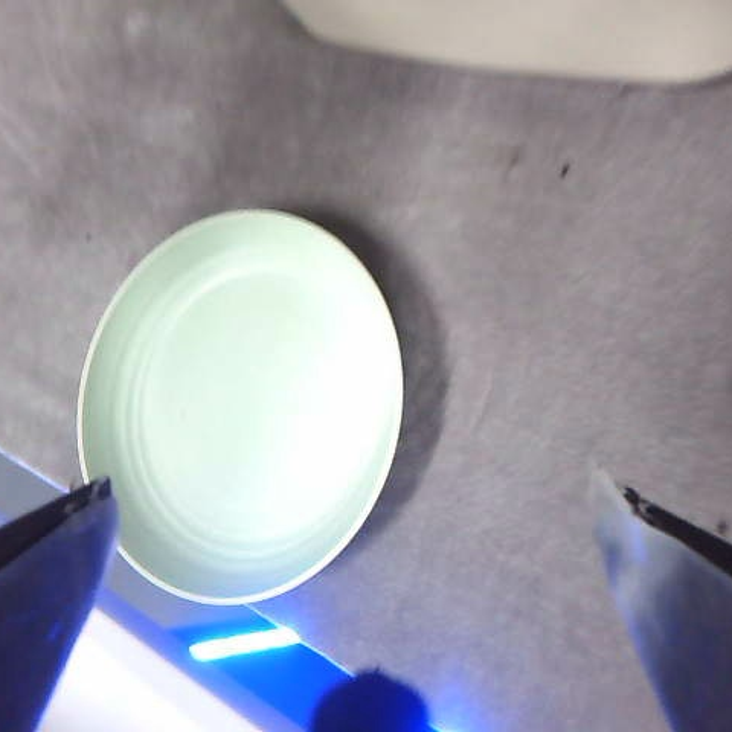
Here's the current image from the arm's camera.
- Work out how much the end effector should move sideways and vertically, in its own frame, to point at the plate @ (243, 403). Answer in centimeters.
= 6.1 to the left; 7.9 down
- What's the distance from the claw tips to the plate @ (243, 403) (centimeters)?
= 23.9
